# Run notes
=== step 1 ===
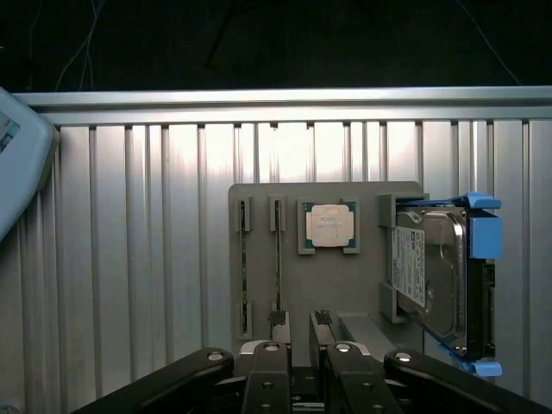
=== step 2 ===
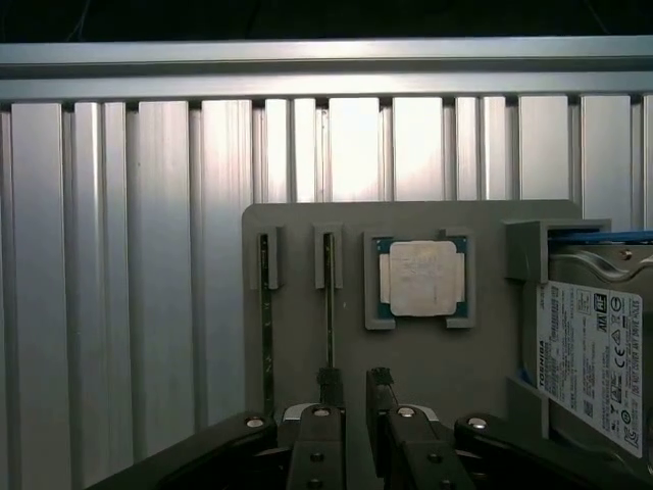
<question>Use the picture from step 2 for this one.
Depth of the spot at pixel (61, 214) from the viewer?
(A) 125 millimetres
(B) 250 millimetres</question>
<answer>B</answer>
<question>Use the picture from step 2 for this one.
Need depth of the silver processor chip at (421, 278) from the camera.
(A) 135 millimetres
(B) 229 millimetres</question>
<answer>B</answer>
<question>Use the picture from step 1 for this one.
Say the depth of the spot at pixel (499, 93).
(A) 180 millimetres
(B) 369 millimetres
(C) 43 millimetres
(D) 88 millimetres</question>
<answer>B</answer>
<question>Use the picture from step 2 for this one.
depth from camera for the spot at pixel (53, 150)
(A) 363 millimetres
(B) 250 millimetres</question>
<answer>B</answer>
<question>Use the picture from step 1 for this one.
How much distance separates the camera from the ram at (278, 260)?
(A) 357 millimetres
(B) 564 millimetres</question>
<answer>A</answer>
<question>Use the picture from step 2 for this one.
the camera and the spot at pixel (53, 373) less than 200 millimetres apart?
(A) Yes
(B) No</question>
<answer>B</answer>
